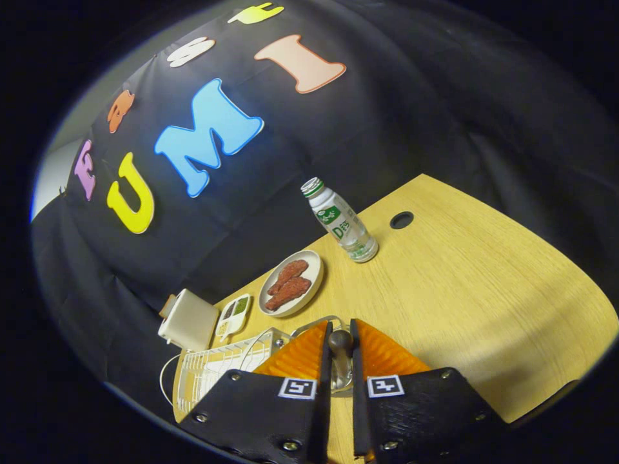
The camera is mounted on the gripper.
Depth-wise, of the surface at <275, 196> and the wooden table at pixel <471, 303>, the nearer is the wooden table at pixel <471, 303>.
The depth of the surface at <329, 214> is 13.1 in.
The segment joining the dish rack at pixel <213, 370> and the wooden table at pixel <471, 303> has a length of 22.7 in.
